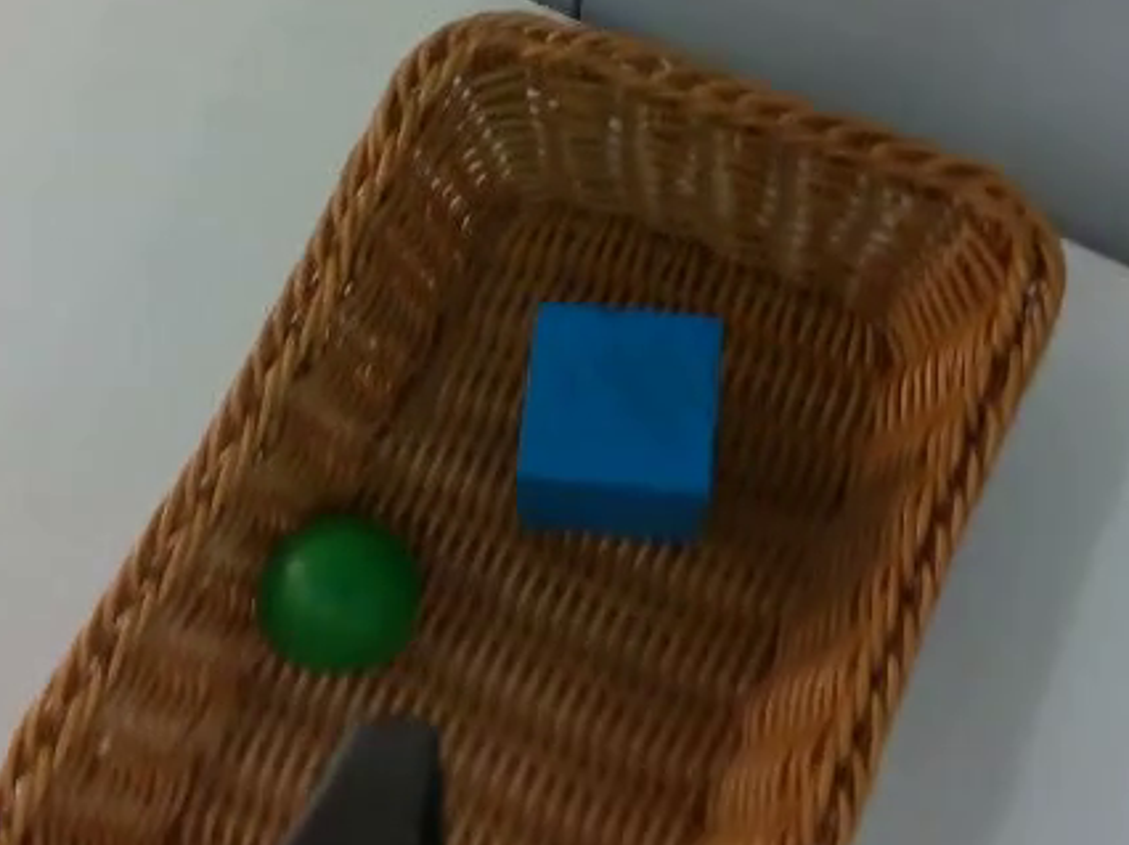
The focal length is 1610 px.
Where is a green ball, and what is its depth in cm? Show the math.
Position in the image: (343, 584)
Edge pixels: (258, 593), (420, 593)
Size in the image = 420 - 258 = 162 px
True size ~ 4.2 cm
Distance = focal length * true size / size in the image = 1610 * 4.2 / 162 = 41.7 cm
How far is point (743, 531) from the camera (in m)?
0.460
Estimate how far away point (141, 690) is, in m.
0.410
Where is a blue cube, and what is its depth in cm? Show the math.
Position in the image: (618, 409)
Edge pixels: (522, 414), (715, 430)
Size in the image = sqrt((715 - 522)**2 + (430 - 414)**2) = 194 px
True size ~ 4.9 cm
Distance = focal length * true size / size in the image = 1610 * 4.9 / 194 = 40.7 cm
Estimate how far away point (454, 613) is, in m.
0.451
